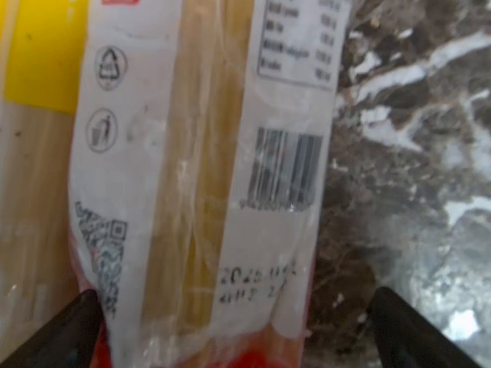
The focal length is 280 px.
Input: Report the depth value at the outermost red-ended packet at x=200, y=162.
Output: Estimated at 2.7 in.
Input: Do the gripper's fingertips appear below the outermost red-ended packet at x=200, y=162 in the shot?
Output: Yes.
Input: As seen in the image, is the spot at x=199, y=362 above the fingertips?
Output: No.
